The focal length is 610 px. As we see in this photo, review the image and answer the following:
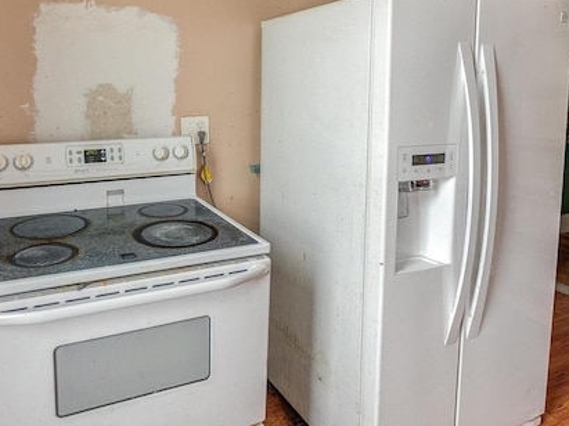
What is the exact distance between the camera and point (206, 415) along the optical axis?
167 cm

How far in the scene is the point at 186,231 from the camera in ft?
6.02

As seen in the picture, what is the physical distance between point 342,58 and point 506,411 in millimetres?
1366

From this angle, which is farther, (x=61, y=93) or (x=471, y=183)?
(x=61, y=93)

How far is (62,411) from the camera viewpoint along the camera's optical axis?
4.90ft

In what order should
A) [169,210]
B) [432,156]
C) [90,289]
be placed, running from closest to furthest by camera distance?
[90,289] → [432,156] → [169,210]

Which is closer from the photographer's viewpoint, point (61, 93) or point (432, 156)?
point (432, 156)

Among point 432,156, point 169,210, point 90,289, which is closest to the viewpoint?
point 90,289

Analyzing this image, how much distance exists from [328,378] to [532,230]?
87 centimetres

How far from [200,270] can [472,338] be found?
95 cm

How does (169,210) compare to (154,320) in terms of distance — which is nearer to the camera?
(154,320)

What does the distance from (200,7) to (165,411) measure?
4.77ft

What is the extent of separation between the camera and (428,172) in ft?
5.77

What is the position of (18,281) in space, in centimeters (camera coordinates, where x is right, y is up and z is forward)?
(-59, -15, 143)

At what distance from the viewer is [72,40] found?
7.06 feet

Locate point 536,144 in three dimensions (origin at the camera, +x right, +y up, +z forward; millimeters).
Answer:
(839, 230, 1986)

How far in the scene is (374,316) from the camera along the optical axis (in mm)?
1813

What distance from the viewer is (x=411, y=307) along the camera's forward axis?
6.00ft

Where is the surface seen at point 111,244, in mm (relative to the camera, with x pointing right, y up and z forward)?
(-466, -86, 1719)

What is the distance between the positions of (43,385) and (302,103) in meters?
1.19

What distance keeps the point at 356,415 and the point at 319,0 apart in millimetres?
1644

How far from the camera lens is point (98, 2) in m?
2.17

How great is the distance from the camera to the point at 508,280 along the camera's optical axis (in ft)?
6.65
